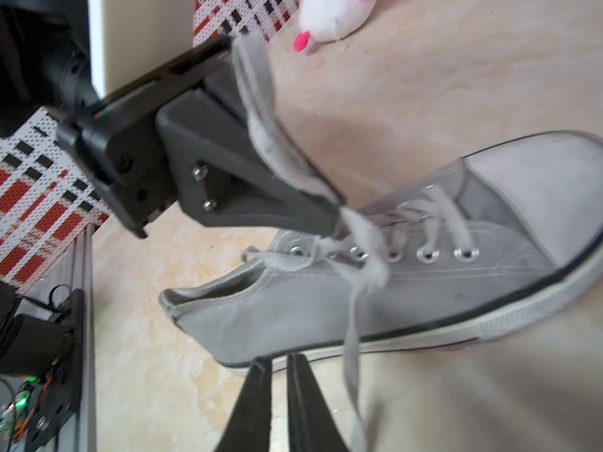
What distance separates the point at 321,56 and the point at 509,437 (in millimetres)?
433

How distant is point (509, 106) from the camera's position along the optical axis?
21.5 centimetres

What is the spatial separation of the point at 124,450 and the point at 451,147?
0.354 meters

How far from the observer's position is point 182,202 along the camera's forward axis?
13.8 cm

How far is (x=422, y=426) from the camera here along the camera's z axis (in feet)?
0.464

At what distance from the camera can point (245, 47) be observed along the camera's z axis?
0.079 m

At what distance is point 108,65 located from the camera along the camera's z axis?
0.094 metres

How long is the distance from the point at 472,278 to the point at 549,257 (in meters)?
0.031

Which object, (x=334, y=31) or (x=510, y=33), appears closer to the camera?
(x=510, y=33)

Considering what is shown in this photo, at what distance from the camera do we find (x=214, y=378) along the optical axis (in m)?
0.208

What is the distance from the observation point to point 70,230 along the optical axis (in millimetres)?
523

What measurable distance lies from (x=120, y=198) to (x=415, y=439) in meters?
0.177

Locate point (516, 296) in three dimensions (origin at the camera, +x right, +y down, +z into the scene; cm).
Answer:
(9.8, 3.0, 13.3)

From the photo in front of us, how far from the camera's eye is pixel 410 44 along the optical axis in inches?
12.45

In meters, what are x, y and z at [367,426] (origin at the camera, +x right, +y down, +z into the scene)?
(0.035, 0.103, 0.151)

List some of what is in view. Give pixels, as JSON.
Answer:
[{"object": "pale grey lace", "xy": [264, 131]}, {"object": "loose lace strand", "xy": [352, 340]}]

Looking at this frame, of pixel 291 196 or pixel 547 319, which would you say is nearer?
pixel 291 196

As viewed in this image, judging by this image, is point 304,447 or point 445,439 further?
point 445,439
